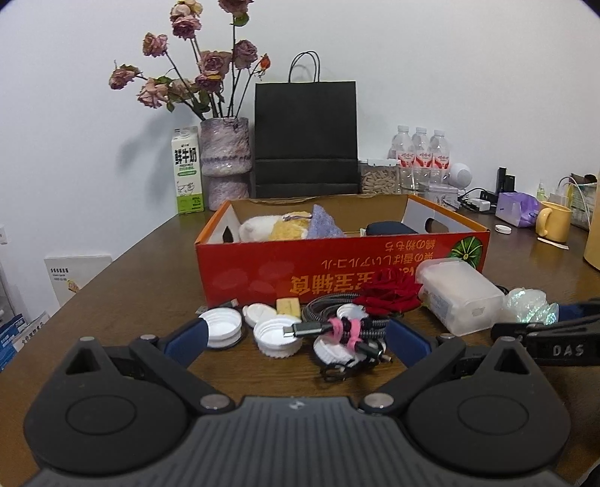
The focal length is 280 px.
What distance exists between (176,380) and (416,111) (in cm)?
87.1

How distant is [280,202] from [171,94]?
402 millimetres

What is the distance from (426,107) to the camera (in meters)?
0.70

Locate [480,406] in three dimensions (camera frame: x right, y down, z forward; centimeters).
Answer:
(4.4, 3.7, 4.8)

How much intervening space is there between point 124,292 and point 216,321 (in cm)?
17.1

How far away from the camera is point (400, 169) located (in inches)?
26.66

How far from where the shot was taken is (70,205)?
773 mm

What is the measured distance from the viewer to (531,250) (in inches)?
15.58

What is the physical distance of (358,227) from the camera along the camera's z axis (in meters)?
0.49

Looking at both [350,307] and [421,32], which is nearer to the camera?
[350,307]

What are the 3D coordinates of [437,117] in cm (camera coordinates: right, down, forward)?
(42.4, -40.5, 70.9)

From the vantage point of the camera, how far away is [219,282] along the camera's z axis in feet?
0.85

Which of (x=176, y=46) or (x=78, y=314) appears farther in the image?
(x=176, y=46)

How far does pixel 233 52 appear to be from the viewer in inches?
19.38

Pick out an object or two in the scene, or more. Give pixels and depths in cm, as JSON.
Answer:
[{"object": "bottle caps", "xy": [277, 337], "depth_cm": 20.9}]

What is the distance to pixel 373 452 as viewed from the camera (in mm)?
42

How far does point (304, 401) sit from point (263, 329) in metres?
0.16

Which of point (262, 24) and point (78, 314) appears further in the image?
point (262, 24)
